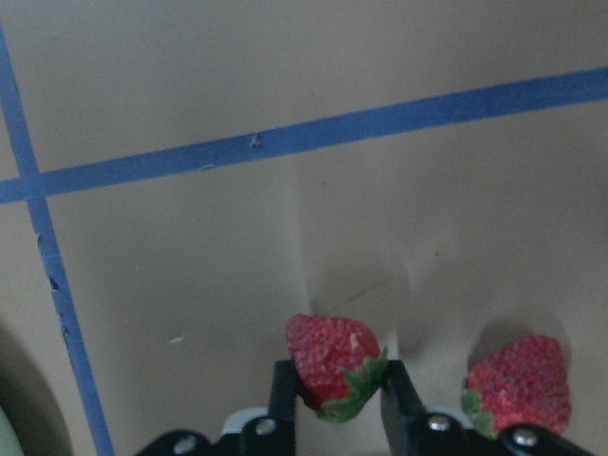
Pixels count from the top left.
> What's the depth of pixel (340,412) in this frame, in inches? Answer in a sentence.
Seen from the camera, pixel (340,412) lies at a depth of 5.5 in.
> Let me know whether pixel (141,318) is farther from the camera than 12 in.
no
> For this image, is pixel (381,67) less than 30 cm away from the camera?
yes
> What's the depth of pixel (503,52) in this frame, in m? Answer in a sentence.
The range from the camera to pixel (503,52) is 0.140 m.
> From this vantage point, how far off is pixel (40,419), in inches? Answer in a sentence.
The range from the camera to pixel (40,419) is 8.2 in.
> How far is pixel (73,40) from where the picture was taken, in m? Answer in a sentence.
The distance from the camera to pixel (73,40) is 0.167 m.
